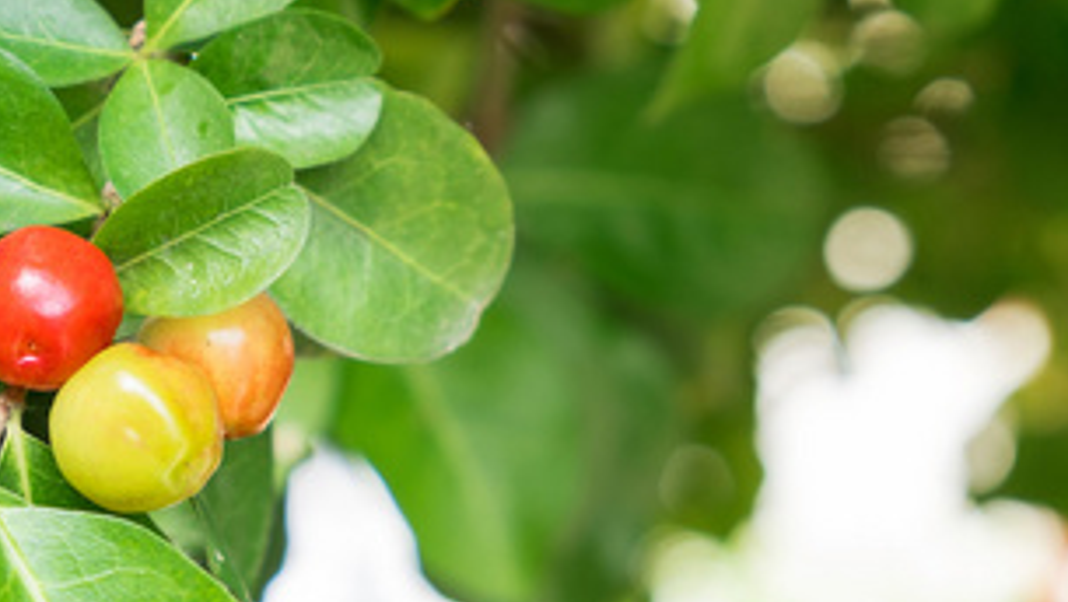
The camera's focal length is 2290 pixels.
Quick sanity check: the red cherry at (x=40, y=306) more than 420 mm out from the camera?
no
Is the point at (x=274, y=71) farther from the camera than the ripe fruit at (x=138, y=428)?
yes
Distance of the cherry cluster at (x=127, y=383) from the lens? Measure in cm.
Roughly 26.5 cm.
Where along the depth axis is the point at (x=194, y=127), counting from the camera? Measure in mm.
The point at (x=194, y=127) sits about 291 mm away.
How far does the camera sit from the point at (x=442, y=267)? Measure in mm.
Approximately 313 mm.
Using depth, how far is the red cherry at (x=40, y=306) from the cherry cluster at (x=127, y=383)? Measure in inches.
Somewhere around 0.5 in.
